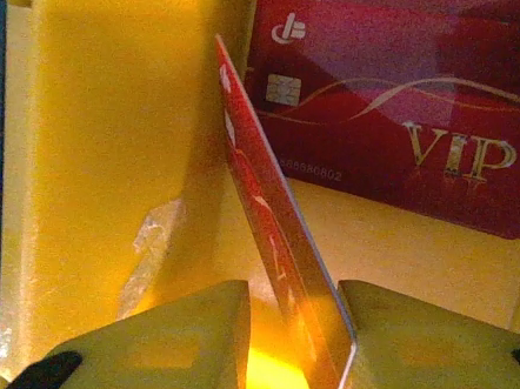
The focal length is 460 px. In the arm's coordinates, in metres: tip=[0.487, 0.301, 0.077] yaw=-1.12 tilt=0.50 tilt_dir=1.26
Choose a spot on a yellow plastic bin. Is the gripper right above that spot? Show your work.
Yellow plastic bin: at (108, 80)
Going straight down, the gripper lands at: (294, 300)
Gap right in the picture ≈ -0.039 m
Gap up in the picture ≈ 0.045 m
Picture right, in the arm's axes = (cos(yaw), sin(yaw)) = (cos(-1.12), sin(-1.12)) = (0.436, -0.900)
Picture up, in the arm's axes = (-sin(yaw), cos(yaw)) = (0.900, 0.436)
Move = gap right × picture right + gap up × picture up = -0.039 × (0.436, -0.900) + 0.045 × (0.900, 0.436) = (0.023, 0.055) m
New position = tip + move = (0.487, 0.301) + (0.023, 0.055) = (0.510, 0.356) m
Length of the move = √(0.023² + 0.055²) = 0.060 m
Lined up (within 0.02 m)? 0.060 ≥ 0.02, so no
